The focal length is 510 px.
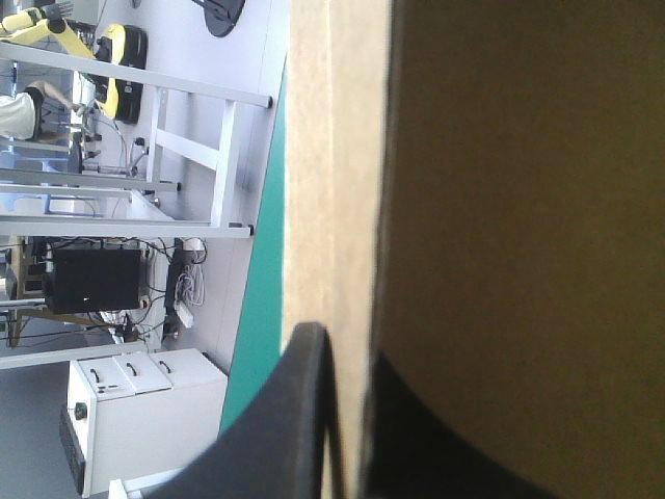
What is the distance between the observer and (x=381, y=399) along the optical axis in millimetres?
83

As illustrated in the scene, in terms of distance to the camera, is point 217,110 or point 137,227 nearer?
point 137,227

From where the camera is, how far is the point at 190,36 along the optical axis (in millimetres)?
2529

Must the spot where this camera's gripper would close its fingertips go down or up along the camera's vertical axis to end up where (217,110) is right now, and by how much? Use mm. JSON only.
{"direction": "up", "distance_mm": 526}

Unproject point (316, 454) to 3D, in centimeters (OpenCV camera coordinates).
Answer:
(-0.2, 3.2, 7.2)

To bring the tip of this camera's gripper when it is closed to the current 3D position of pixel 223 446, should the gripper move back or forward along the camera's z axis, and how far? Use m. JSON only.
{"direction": "back", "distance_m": 0.049}

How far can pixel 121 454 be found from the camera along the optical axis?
1.778 m

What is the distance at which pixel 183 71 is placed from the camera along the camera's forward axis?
8.464 feet

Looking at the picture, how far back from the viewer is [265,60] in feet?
6.505

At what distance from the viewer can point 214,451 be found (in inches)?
2.74

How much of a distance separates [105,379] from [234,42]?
142.1 centimetres

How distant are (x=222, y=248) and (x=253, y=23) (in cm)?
92.7

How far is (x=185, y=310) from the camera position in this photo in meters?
2.370

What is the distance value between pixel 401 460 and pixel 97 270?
244.1 cm

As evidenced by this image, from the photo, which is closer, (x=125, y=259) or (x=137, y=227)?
(x=137, y=227)

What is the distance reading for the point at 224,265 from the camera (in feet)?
7.135

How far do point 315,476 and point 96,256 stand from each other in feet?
7.937

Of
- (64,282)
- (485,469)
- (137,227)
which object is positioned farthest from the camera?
(64,282)

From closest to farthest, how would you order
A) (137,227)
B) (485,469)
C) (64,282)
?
(485,469) → (137,227) → (64,282)

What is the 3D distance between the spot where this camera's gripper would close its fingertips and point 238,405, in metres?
0.403

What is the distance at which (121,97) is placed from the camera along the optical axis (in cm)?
300.8

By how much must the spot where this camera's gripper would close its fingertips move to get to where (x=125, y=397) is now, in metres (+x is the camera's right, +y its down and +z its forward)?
(-0.693, 0.561, 1.646)

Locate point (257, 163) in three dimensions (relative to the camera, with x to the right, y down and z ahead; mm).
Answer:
(-267, -226, 1928)

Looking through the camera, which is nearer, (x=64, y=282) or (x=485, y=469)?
(x=485, y=469)

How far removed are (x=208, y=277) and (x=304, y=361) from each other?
2.254 meters

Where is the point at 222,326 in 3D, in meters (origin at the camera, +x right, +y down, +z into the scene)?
(-0.444, 0.435, 2.170)

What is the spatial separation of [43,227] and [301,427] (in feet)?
4.932
